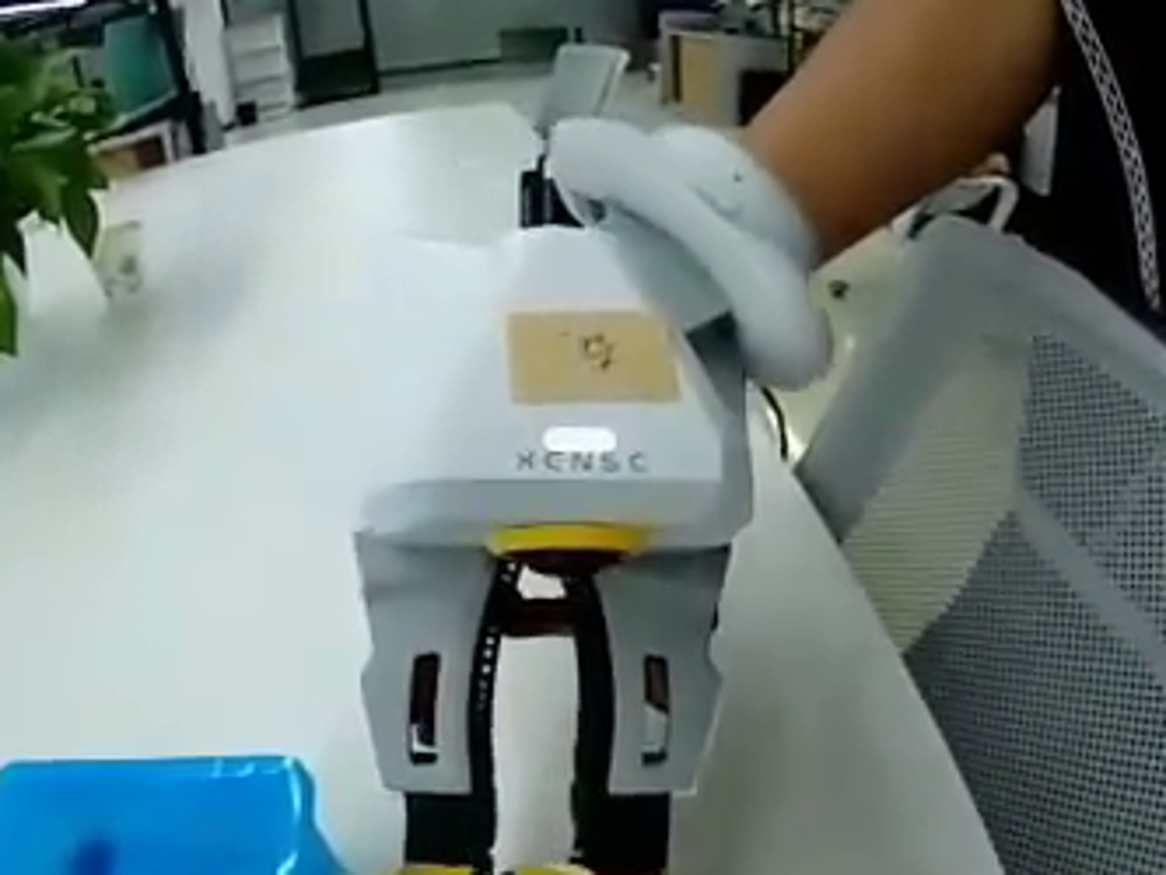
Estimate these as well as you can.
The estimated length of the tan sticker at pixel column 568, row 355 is 2.5 centimeters.
